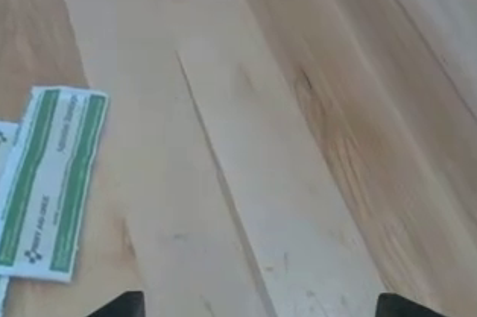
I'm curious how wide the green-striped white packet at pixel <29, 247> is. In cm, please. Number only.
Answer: 3.5
